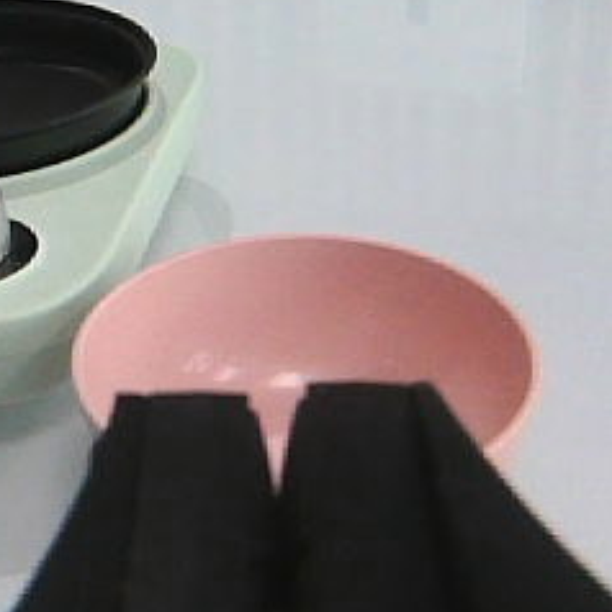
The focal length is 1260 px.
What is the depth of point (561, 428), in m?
0.421
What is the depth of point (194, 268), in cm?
40.8
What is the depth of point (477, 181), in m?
0.594
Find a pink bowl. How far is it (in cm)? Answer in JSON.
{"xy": [258, 317], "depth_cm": 41.4}
